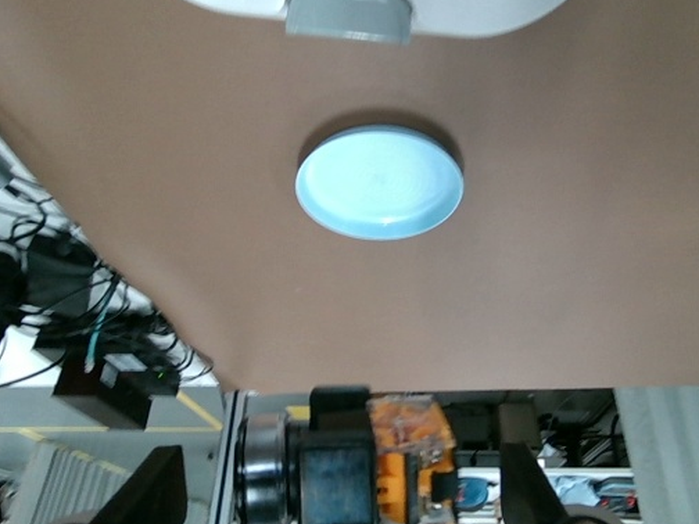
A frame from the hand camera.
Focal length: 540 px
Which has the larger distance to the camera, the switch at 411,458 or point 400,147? Point 400,147
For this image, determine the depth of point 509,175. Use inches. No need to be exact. 24 in
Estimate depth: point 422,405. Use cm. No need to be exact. 29 cm
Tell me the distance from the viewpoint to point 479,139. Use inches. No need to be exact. 22 in
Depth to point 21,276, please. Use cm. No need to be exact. 85 cm
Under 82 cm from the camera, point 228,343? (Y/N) N
